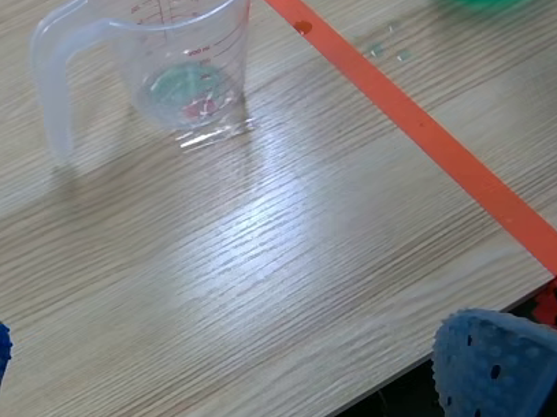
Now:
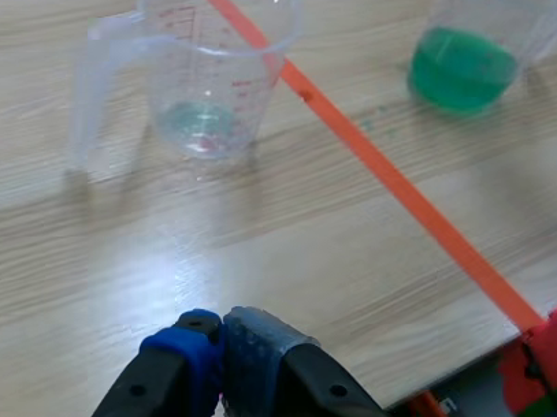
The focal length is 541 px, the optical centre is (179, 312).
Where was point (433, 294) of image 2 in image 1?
[447, 243]
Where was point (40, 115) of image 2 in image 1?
[27, 111]
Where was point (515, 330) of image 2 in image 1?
[546, 273]
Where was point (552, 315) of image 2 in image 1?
out of view
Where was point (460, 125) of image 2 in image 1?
[493, 22]
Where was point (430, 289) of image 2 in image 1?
[444, 237]
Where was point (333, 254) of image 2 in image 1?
[332, 214]
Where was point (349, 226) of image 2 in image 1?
[351, 177]
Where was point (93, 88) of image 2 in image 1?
[54, 85]
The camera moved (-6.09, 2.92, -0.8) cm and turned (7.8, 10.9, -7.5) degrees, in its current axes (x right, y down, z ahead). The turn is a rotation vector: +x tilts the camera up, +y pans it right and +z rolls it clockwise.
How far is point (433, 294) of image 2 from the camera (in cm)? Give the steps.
In image 1: (447, 243)
Lens distortion: small
Without the rotation = (447, 243) rotated by (-7.8, -10.9, 7.5) degrees = (329, 346)
Disparity in x = 329 - 433 = -104 px
Pixels from centre = 329 - 179 = 150 px
Depth = (focal length · move right - pixels from centre · move ahead) / disparity = (541 · (-6.09) - 150 · (-0.8)) / (-104) = (-3294.69 - (-120)) / (-104) = -3174.69 / (-104) = 30.5 cm
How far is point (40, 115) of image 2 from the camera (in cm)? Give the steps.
In image 1: (27, 111)
Lens distortion: small
Without the rotation = (27, 111) rotated by (-7.8, -10.9, 7.5) degrees = (-57, 155)
Disparity in x = -57 - 40 = -97 px
Pixels from centre = -57 - 179 = -236 px
Depth = (focal length · move right - pixels from centre · move ahead) / disparity = (541 · (-6.09) - (-236) · (-0.8)) / (-97) = (-3294.69 - 188.8) / (-97) = -3483.49 / (-97) = 35.9 cm
